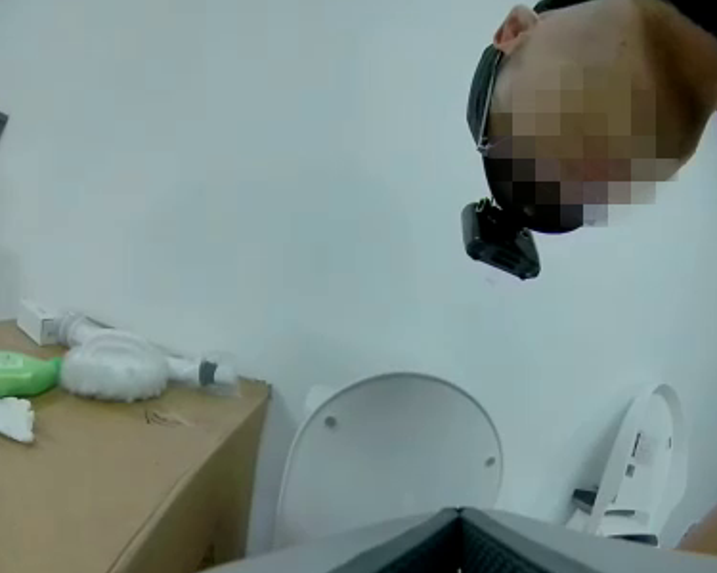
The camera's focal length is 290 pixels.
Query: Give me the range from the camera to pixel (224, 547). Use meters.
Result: 0.414 m
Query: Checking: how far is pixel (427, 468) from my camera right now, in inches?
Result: 15.2 in
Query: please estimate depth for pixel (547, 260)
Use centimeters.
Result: 62.2 cm
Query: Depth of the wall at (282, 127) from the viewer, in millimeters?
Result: 650 mm
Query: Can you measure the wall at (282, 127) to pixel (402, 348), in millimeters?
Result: 552 mm
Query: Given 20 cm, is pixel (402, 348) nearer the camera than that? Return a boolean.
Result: False
